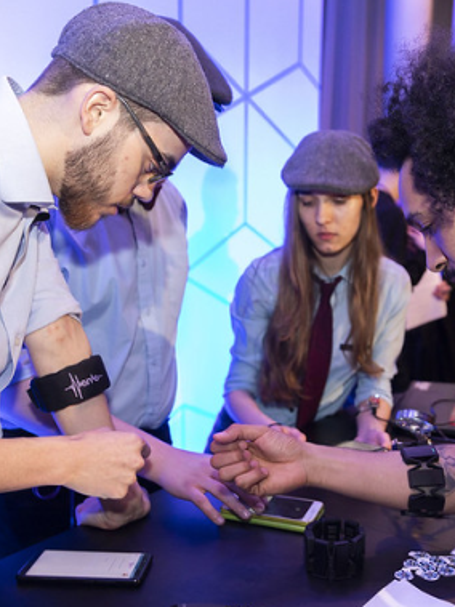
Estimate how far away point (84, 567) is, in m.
1.13
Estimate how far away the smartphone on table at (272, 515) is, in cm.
136.7
